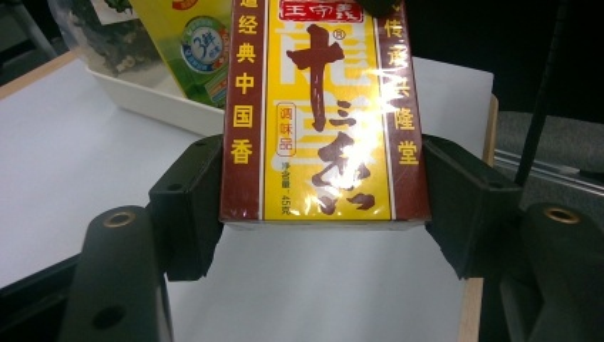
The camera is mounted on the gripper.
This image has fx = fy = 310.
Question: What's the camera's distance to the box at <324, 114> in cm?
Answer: 8.5

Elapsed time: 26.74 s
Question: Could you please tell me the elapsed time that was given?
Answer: The elapsed time given is 26.74 s.

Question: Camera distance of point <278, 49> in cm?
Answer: 9.0

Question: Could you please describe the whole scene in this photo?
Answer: A black two-fingered gripper is holding a yellow and dark red box with Chinese lettering above a white surface. Behind it, a pale tray or bin holds a yellow-green package and a clear bag with dark contents. The background on the right is dark, with some grey material visible.

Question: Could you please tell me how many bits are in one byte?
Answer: Eight bits

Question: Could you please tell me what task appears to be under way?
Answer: The gripper appears to be picking up or moving a box of seasoning.

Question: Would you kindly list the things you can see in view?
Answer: I can see a black gripper, a yellow and dark red box, a pale bin, a yellow-green package, a clear bag with dark contents and a white surface.

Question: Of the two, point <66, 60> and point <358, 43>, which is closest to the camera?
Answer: point <358, 43>

